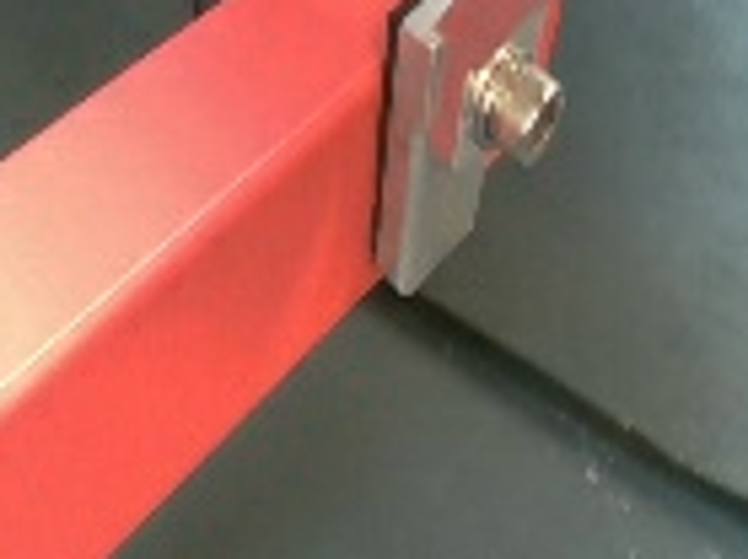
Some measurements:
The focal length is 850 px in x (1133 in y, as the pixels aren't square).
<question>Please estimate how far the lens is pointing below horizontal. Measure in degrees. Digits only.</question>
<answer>49</answer>
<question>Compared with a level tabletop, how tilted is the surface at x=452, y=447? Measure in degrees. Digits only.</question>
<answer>0</answer>
